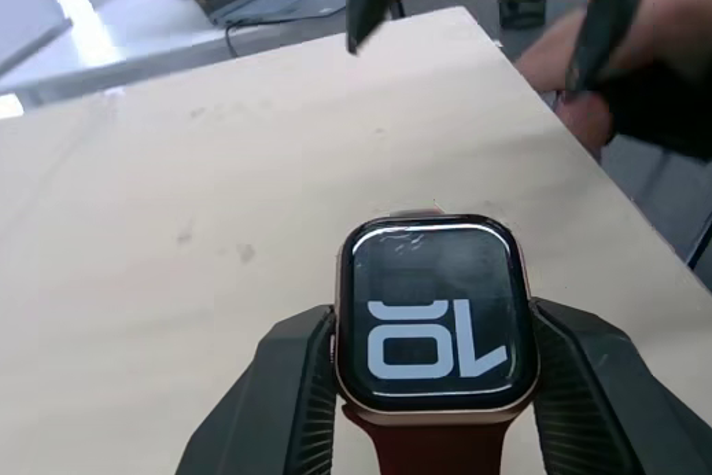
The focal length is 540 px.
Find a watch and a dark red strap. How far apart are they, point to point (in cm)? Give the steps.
Watch: at (436, 358), depth ≈ 8.9 cm
Dark red strap: at (439, 471), depth ≈ 9.0 cm
Difference in the image plane ≈ 1.9 cm
Depth difference = 9.0 - 8.9 = 0.1 cm
Straight-line distance = √(difference in the image plane² + depth difference²) = √(1.9² + 0.1²) = 1.9 cm
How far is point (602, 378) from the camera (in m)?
0.069
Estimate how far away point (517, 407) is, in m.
0.085
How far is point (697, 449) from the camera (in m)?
0.061
